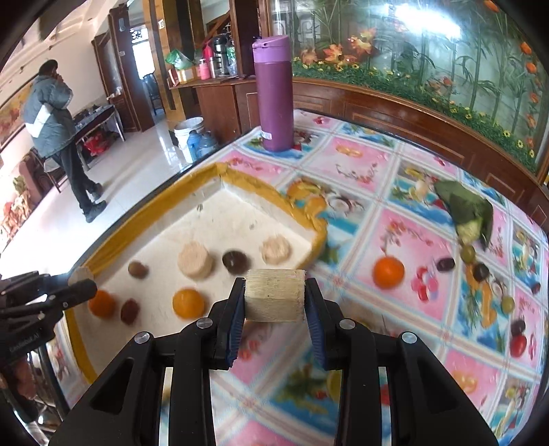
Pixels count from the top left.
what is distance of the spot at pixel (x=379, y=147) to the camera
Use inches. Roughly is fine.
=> 14 in
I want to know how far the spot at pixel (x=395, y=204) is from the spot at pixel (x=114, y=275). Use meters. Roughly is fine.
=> 0.41 m
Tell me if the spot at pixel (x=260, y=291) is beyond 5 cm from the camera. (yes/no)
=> Yes
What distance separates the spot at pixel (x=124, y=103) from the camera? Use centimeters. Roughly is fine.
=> 242 cm
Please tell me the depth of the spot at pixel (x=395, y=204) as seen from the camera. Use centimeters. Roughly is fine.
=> 27 cm
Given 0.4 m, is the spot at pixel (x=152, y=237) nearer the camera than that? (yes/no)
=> Yes
